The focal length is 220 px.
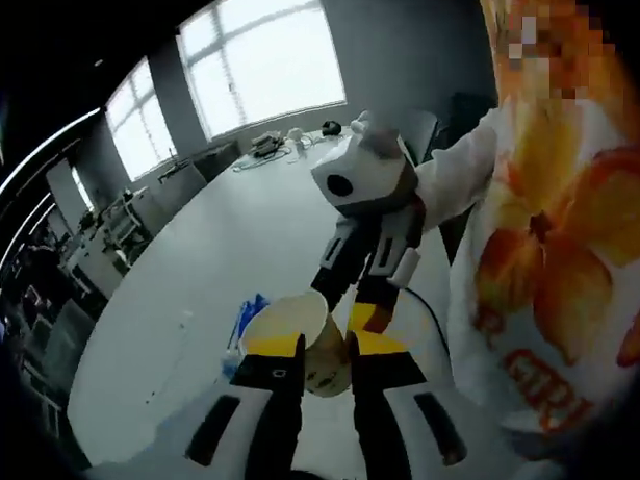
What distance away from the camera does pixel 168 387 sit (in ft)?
0.993

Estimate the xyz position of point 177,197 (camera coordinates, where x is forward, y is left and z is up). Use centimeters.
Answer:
(123.3, 95.9, 28.0)

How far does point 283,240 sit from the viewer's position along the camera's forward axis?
596 mm

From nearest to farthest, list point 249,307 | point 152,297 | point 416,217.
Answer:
1. point 416,217
2. point 249,307
3. point 152,297

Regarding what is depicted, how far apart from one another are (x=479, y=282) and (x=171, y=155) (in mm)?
3498

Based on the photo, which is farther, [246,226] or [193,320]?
[246,226]

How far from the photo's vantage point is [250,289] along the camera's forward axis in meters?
0.480

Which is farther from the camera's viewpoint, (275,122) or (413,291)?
(275,122)

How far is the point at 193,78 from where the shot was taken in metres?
1.786

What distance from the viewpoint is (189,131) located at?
87.94 inches

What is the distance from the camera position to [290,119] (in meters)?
2.031

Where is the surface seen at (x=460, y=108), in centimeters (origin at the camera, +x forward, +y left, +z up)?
(142.7, -126.4, 118.8)

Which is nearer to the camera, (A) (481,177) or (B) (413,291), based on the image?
(A) (481,177)

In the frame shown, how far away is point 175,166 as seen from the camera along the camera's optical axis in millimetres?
2492

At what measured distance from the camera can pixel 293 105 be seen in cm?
196.7

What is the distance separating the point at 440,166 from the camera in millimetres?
192

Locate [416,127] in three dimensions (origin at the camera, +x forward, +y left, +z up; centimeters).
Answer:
(85.7, -44.7, 52.3)

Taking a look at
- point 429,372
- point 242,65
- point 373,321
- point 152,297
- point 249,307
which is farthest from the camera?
point 242,65

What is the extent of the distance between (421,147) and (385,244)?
30.78 inches

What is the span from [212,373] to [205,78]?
2829 mm

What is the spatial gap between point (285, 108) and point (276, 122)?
17.8 centimetres

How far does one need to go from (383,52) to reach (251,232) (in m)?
1.993

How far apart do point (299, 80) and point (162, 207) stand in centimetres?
172.0
